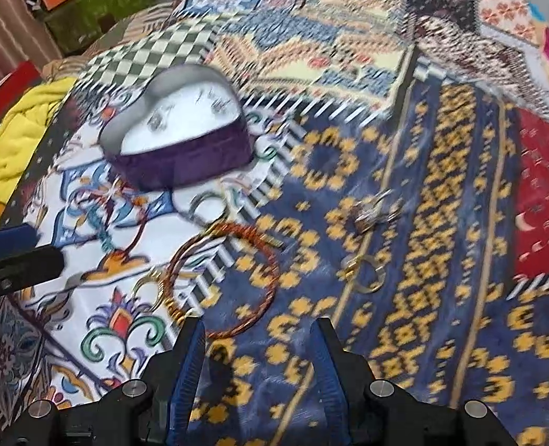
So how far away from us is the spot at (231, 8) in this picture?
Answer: Approx. 473 millimeters
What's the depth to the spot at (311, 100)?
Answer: Approx. 205 millimeters
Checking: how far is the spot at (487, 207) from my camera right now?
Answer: Approx. 164 millimeters
